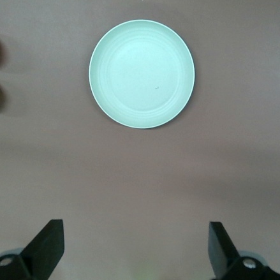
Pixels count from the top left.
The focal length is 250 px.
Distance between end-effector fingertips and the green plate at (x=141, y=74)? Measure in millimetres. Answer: 429mm.
